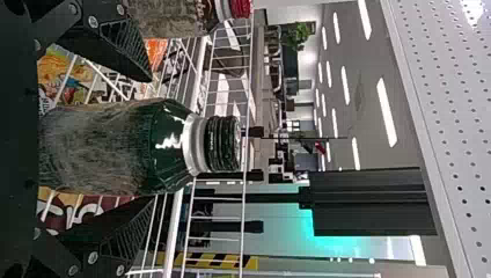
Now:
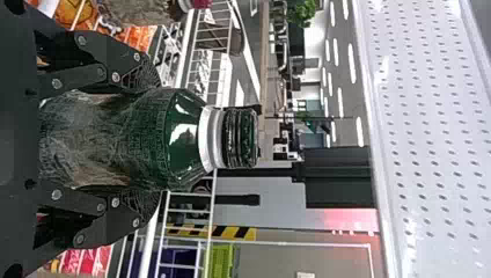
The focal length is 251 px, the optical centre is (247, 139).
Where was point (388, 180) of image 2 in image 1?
[456, 223]
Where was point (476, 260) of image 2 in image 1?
out of view
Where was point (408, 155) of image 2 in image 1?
[475, 193]
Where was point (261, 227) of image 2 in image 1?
[265, 255]
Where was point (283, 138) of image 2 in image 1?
[278, 158]
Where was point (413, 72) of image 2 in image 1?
[464, 96]
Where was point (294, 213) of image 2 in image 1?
[298, 240]
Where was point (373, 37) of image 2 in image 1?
[411, 58]
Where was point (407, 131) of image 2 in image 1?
[468, 164]
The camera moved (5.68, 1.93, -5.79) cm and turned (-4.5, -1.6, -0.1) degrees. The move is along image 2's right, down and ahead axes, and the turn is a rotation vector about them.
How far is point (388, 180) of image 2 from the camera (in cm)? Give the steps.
Match in image 1: (456, 223)
Lens distortion: small
Corrected for the turn = (456, 223) rotated by (4.5, 1.6, 0.1) degrees = (463, 204)
Shift in x = 463 - 388 = 75 px
Pixels from centre = 463 - 247 = 216 px
Depth = (focal length · move right - pixels from centre · move ahead) / shift = (251 · 5.68 - 216 · (-5.79)) / 75 = (1425.68 - (-1250.64)) / 75 = 2676.32 / 75 = 35.7 cm
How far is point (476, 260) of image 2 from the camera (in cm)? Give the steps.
Match in image 1: out of view, so can't triangulate
Depth ≈ 30.4 cm
